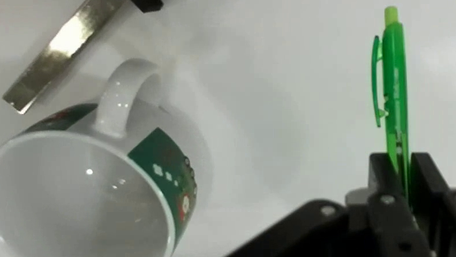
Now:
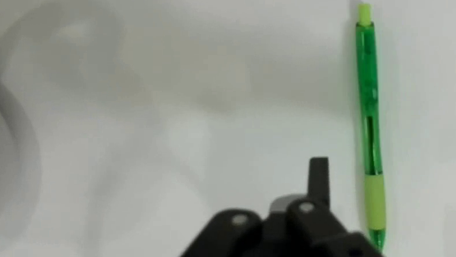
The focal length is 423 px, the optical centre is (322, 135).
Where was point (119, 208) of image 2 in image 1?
[272, 174]
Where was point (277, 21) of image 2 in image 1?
[371, 14]
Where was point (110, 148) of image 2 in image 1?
[259, 133]
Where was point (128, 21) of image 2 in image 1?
[256, 39]
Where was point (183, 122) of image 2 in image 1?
[309, 104]
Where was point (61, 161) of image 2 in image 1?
[225, 150]
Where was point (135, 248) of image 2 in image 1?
[289, 199]
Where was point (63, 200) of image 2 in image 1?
[232, 176]
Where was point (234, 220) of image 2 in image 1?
on the gripper
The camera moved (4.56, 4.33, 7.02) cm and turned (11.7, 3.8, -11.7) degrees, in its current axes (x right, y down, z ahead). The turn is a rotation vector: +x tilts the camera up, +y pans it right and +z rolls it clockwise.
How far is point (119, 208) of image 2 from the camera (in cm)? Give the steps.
Same point in image 1: (272, 174)
Lens distortion: small
With the camera's turn undone = (272, 174) rotated by (-11.7, -3.8, 11.7) degrees = (225, 250)
Parallax in x = 225 - 119 = 106 px
Pixels from centre = 225 - 322 = -97 px
Depth = (focal length * move right - pixels from centre * move ahead) / parallax = (423 * 4.56 - (-97) * 7.02) / 106 = (1928.88 - (-680.94)) / 106 = 2609.82 / 106 = 24.6 cm
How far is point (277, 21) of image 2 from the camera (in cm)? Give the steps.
Same point in image 1: (371, 14)
Lens distortion: small
With the camera's turn undone = (371, 14) rotated by (-11.7, -3.8, 11.7) degrees = (356, 112)
Parallax in y = 112 - 21 = 91 px
Pixels from centre = 112 - 135 = -23 px
Depth = (focal length * move down - pixels from centre * move ahead) / parallax = (423 * 4.33 - (-23) * 7.02) / 91 = (1831.59 - (-161.46)) / 91 = 1993.05 / 91 = 21.9 cm
